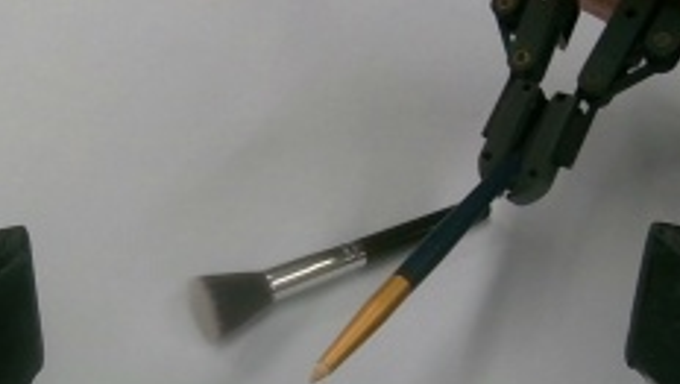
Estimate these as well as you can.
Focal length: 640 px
Q: Distance, the slim dark-handled brush at (411, 265) to the fluffy makeup brush at (294, 282)?
A: About 8.9cm, straight-line.
Q: Distance, the surface at (320, 277) to the surface at (121, 180)?
A: About 11.4cm, straight-line.
Q: Distance, the surface at (429, 180) to the surface at (250, 230)?
A: About 9.9cm, straight-line.
Q: Distance, the surface at (7, 145) to the surface at (561, 27)?
A: About 26.3cm, straight-line.
Q: What is the depth value of the slim dark-handled brush at (411, 265)?
A: Roughly 18.0cm.
